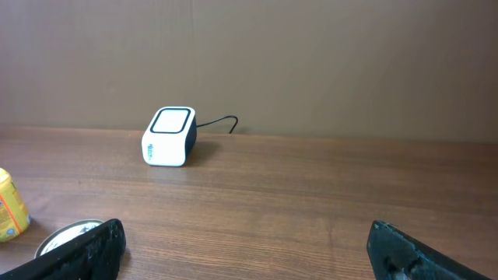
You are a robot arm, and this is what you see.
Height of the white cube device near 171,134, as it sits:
9cm
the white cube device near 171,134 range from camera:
50cm
